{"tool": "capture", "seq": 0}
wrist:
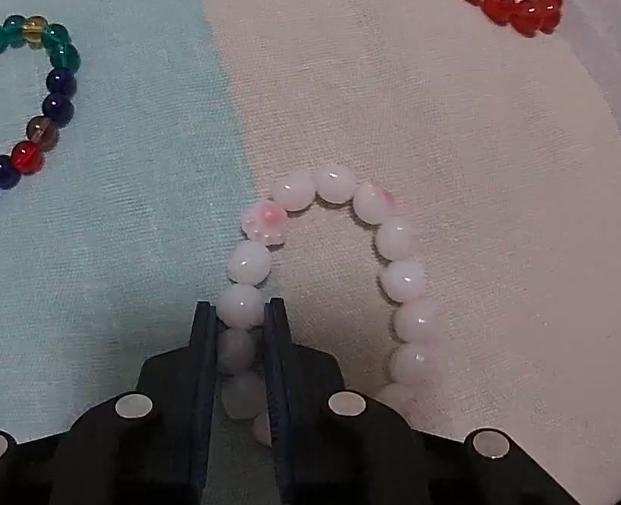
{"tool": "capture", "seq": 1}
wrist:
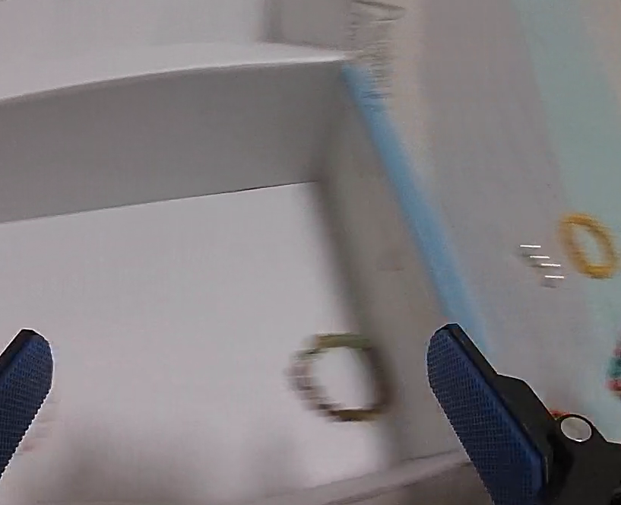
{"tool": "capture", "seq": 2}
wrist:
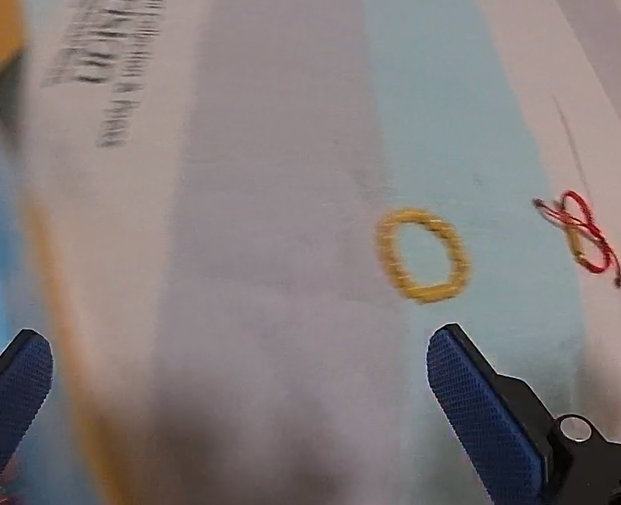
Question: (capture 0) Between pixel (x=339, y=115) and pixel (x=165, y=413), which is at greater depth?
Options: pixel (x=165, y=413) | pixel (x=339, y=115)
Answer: pixel (x=339, y=115)

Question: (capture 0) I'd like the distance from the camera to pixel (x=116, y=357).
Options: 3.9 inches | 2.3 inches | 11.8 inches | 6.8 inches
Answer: 3.9 inches

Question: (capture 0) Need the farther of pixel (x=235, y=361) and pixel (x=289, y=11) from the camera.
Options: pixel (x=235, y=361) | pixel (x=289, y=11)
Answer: pixel (x=289, y=11)

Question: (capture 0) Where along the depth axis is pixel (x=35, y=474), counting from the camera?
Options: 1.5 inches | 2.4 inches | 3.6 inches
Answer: 2.4 inches

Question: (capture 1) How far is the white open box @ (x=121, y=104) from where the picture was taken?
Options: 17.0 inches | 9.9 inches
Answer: 9.9 inches

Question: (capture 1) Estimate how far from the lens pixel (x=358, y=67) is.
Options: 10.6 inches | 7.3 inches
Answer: 10.6 inches

